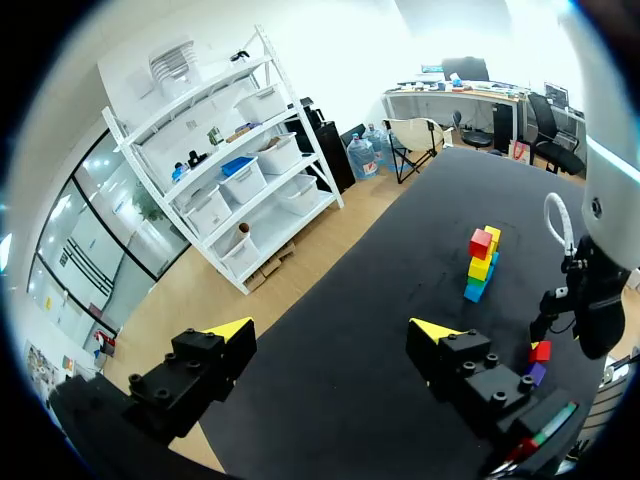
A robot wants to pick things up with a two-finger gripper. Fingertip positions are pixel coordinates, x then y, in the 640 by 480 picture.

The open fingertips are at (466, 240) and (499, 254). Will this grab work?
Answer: Yes

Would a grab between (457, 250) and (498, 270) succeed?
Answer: Yes

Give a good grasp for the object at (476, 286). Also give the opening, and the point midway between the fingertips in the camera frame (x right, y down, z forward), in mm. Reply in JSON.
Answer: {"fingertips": [[466, 239], [499, 253]], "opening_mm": 62, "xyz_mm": [241, 3, 268]}

